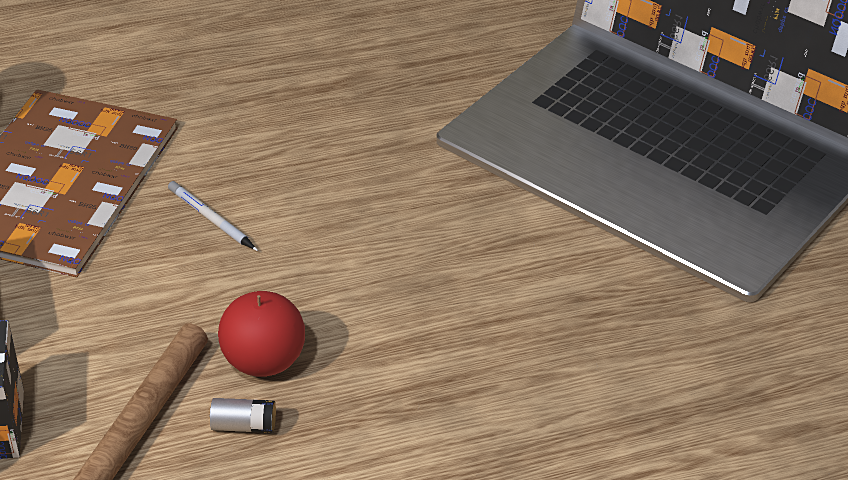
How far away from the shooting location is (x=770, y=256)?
1532 millimetres

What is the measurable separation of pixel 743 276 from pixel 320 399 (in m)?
0.39

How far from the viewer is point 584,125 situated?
1665 millimetres

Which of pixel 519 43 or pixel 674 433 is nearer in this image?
pixel 674 433

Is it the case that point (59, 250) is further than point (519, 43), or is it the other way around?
point (519, 43)

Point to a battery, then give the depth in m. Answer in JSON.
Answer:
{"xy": [242, 415], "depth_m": 1.375}

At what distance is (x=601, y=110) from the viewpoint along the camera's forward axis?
1682mm

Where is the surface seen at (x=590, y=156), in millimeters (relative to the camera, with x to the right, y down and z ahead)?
(158, -79, 1632)

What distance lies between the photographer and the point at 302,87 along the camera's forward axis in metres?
1.73

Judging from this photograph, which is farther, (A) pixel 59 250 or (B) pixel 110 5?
(B) pixel 110 5

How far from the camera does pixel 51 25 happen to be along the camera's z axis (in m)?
1.80

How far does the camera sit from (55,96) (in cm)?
169.4

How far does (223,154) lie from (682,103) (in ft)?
1.48

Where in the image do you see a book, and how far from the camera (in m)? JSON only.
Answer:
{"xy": [71, 176], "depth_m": 1.606}

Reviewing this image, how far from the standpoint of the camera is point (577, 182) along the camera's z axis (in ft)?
5.26

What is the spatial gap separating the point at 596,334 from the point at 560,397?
0.265 feet

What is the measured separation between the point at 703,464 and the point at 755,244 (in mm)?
257

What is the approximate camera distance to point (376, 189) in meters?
1.61

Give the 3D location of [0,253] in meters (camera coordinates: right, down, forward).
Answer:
(-0.377, 0.012, 1.537)
